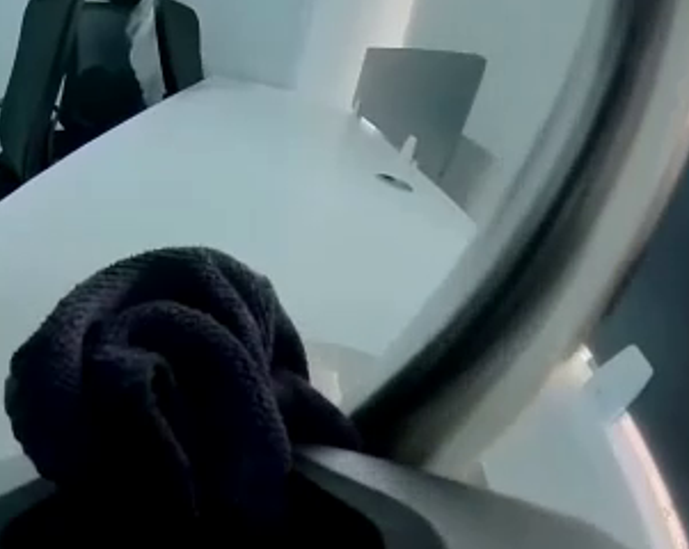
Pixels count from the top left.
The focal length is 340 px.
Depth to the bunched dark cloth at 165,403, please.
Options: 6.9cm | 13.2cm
6.9cm
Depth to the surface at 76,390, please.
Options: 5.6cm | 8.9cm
5.6cm
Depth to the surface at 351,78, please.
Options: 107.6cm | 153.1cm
153.1cm
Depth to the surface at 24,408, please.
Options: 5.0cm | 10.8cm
5.0cm
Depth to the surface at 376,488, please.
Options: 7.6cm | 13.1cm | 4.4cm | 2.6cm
7.6cm
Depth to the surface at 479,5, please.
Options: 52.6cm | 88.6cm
88.6cm
